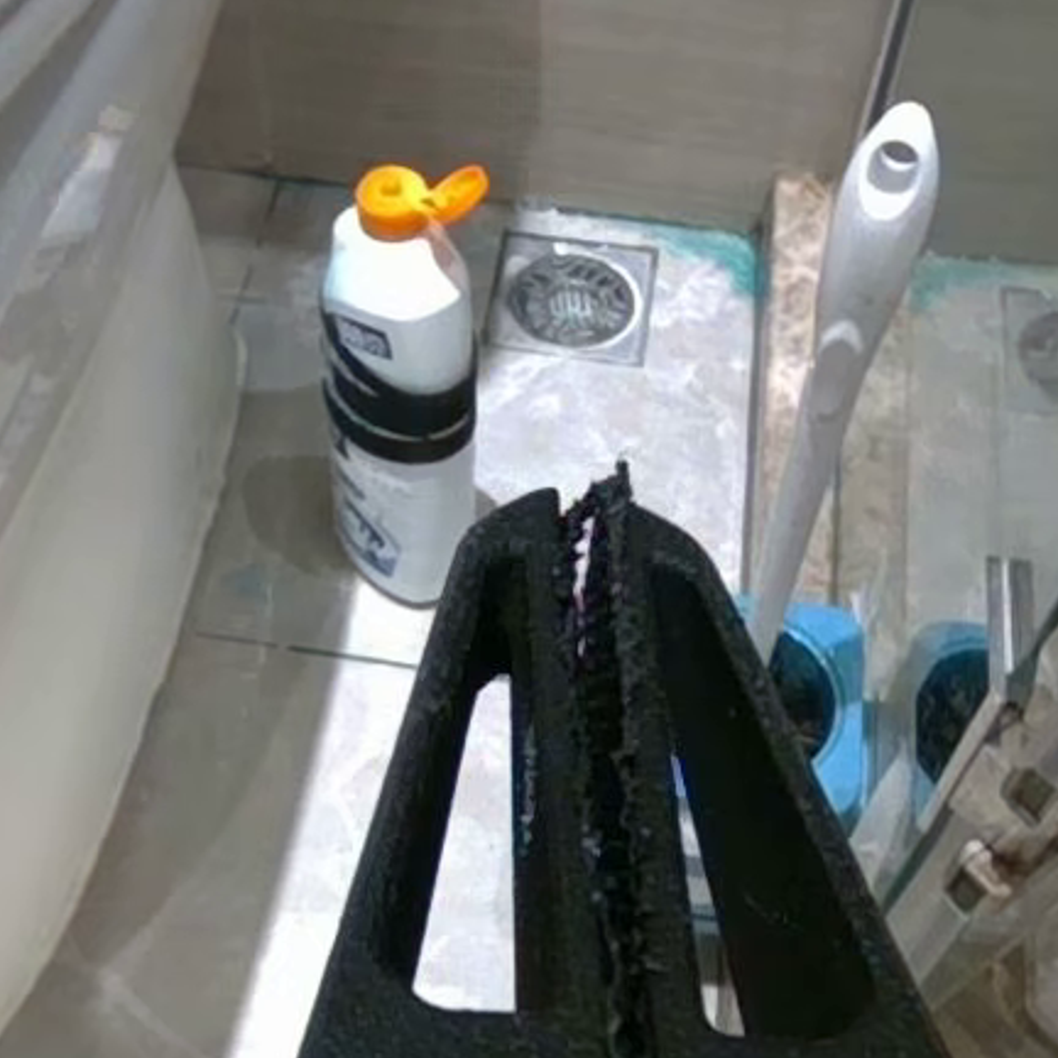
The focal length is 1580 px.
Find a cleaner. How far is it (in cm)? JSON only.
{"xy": [400, 405], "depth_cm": 70.7}
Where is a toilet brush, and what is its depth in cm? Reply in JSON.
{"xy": [858, 331], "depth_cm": 44.7}
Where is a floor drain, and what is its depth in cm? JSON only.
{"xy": [574, 295], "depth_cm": 95.7}
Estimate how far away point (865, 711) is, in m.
0.60
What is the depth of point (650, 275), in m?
0.97
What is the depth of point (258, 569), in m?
0.85
